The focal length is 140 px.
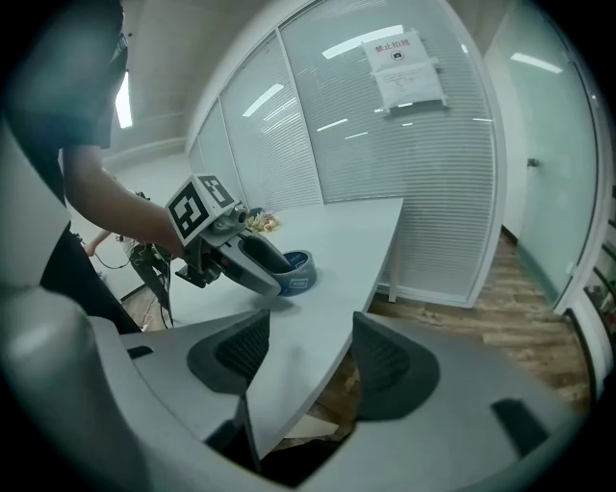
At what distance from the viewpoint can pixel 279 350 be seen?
15.4 cm

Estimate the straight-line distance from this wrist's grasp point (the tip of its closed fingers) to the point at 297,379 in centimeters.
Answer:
8.7

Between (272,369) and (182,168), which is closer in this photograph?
(272,369)

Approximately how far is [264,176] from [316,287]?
1358 millimetres

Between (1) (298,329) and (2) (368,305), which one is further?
(2) (368,305)

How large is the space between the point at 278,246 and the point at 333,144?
30.31 inches

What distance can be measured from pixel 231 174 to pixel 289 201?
1041mm

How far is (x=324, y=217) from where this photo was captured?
2.243 ft

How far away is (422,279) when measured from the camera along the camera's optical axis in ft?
2.778

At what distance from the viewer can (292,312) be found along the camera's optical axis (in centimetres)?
20.8

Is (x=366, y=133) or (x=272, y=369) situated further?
(x=366, y=133)

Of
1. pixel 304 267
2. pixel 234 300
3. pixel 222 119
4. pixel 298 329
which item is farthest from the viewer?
pixel 222 119

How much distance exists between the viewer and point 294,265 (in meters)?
0.302

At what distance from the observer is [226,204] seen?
0.603 feet

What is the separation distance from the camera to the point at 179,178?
250.4cm

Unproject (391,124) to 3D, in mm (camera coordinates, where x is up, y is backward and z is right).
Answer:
(633, -580, 431)

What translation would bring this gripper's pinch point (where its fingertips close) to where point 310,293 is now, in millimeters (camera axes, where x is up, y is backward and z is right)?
(-31, -132, 8)

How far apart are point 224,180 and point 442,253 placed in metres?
2.475

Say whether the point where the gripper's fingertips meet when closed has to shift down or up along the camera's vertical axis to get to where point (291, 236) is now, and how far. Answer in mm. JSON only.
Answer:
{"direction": "up", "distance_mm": 80}

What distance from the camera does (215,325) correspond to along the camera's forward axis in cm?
6.1

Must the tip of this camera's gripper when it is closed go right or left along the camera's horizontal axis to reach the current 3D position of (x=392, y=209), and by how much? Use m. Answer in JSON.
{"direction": "right", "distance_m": 0.364}

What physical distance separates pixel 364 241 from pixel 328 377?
1.007ft

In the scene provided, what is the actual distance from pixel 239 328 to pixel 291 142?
1.217 metres

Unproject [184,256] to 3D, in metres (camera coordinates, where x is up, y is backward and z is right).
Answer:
(-0.018, -0.172, -0.181)

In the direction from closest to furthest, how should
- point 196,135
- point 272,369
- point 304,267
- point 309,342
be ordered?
point 272,369 → point 309,342 → point 304,267 → point 196,135

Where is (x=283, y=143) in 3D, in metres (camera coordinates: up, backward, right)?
(0.794, -1.010, -0.206)

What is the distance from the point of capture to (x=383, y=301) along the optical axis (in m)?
1.019
